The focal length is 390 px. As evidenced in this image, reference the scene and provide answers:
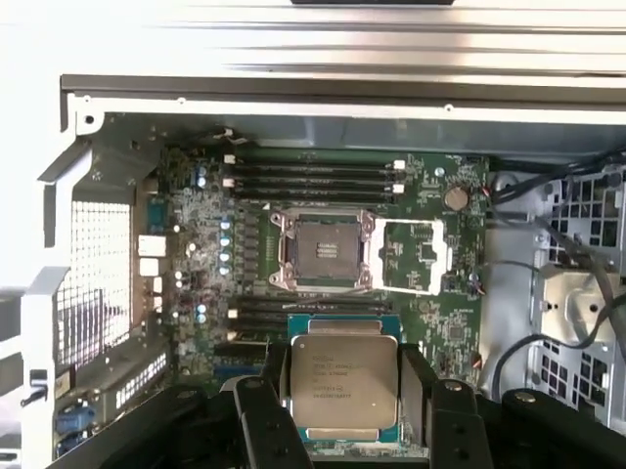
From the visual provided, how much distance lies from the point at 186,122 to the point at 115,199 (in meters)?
0.084

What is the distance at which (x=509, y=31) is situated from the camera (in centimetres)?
19.3

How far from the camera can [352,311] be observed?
1.160ft

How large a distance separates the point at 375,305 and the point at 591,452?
0.879 ft

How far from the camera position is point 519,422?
0.344 feet

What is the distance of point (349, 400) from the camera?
0.155 metres

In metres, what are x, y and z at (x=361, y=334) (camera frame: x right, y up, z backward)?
(0.019, -0.039, -0.157)

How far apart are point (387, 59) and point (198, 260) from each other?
24.1cm

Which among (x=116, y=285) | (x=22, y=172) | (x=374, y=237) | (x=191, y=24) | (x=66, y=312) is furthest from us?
(x=22, y=172)

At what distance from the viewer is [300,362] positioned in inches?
6.15

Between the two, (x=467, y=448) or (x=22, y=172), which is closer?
(x=467, y=448)

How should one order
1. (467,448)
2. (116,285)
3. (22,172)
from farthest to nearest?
(22,172)
(116,285)
(467,448)

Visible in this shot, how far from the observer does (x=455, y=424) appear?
0.090m

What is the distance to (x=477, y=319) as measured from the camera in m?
0.356

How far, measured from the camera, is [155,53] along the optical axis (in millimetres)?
198

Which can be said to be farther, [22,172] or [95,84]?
[22,172]

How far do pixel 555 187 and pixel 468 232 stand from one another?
0.303 ft

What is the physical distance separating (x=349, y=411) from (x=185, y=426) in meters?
0.080

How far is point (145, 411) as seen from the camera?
0.095m

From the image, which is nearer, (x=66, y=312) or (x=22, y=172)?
(x=66, y=312)

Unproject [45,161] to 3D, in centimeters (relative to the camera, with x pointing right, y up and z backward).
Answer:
(-14.4, 4.2, -20.6)

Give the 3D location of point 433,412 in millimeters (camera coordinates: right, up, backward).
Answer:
(30, -44, -97)

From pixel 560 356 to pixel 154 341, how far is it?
0.359m
